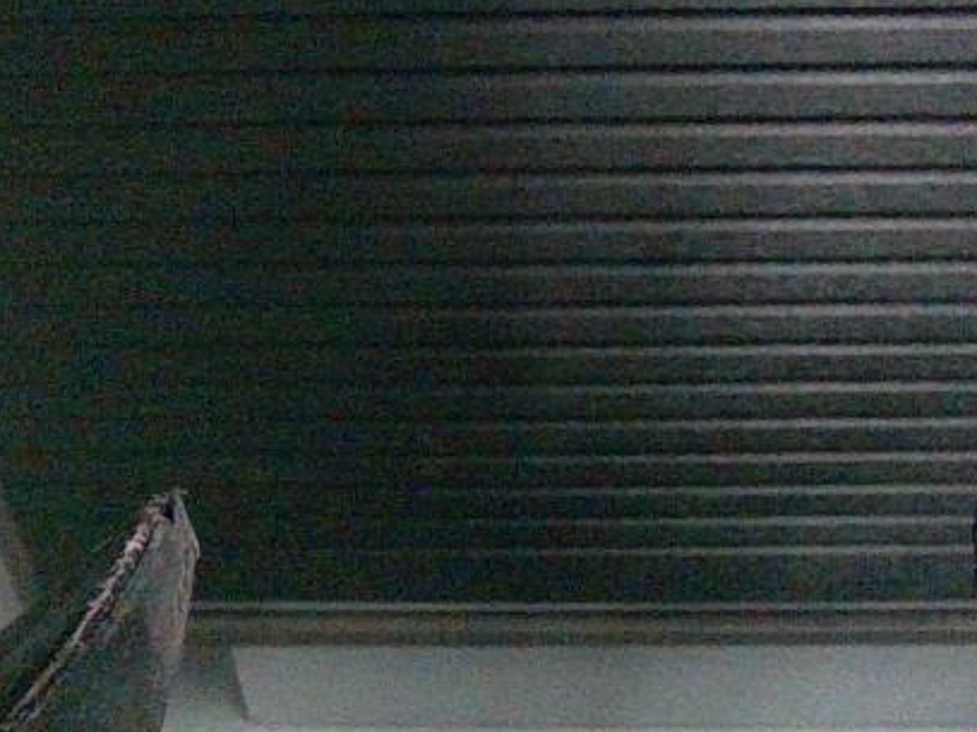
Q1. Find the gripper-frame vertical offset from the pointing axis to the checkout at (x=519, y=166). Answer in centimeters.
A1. down by 9.1 centimeters

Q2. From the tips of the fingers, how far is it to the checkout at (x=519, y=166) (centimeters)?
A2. 32.5 centimeters

